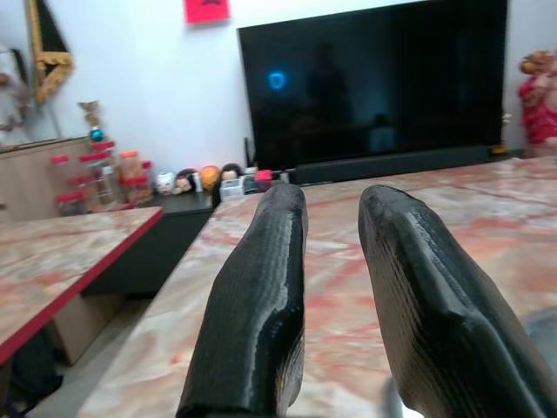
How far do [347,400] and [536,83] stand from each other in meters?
1.56

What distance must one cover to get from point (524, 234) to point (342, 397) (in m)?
0.35

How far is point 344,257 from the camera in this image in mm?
463

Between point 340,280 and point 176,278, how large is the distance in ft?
0.73

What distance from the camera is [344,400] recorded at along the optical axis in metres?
0.25

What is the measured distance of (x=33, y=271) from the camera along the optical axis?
570 millimetres

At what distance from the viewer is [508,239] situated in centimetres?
44.2

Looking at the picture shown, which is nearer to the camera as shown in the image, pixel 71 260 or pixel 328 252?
pixel 328 252

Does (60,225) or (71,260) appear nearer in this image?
(71,260)

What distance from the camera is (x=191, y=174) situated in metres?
1.63

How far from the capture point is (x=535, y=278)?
35.5cm

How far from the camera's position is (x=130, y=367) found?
0.32 meters

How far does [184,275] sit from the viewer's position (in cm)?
47.9

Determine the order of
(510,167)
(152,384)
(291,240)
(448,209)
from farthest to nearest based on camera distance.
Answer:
(510,167), (448,209), (152,384), (291,240)

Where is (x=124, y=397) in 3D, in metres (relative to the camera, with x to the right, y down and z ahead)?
(-0.125, 0.158, 0.284)

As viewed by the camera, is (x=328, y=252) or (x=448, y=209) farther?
(x=448, y=209)

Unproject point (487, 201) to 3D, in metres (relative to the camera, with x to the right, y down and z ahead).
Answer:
(0.350, -0.005, 0.579)

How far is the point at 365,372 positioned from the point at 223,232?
40.3cm

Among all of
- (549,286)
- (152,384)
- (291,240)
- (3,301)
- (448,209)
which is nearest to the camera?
(291,240)

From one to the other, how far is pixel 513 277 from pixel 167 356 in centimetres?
35.8

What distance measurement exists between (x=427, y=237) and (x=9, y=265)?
2.481ft

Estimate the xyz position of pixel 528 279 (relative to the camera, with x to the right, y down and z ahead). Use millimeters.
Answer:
(257, 77, 355)

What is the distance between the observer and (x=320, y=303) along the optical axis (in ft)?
1.21
